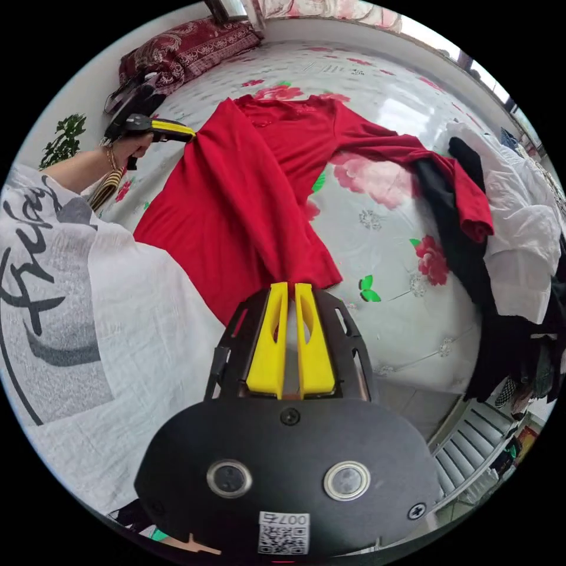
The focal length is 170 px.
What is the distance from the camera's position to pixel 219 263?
219 mm

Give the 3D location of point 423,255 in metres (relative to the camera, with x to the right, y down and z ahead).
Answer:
(0.202, -0.048, 0.185)

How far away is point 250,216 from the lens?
0.191 metres

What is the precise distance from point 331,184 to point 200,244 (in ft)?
0.707

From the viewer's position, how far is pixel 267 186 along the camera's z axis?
0.195m

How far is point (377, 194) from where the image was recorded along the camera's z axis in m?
0.201

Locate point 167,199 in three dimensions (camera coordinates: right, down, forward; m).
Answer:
(-0.220, -0.171, 0.243)

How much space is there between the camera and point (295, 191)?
21.9 centimetres

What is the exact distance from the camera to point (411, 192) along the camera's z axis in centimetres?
19.2

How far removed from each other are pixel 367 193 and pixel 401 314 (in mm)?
179

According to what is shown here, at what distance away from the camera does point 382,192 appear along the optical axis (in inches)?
7.87

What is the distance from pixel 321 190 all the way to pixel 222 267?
0.590ft

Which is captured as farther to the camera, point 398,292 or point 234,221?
point 234,221

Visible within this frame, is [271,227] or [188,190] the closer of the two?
[271,227]

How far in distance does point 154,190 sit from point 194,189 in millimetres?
137

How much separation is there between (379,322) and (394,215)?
15.5 cm

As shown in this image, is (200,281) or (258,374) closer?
(258,374)

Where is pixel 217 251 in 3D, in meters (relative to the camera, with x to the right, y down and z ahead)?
(-0.094, -0.054, 0.221)

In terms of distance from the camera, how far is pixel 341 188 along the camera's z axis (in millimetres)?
209

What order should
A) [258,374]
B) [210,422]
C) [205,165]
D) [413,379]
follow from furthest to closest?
[205,165]
[413,379]
[258,374]
[210,422]

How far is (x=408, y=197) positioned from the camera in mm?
193

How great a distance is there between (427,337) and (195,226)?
0.385 m

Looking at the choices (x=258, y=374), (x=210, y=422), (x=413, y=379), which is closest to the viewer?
(x=210, y=422)
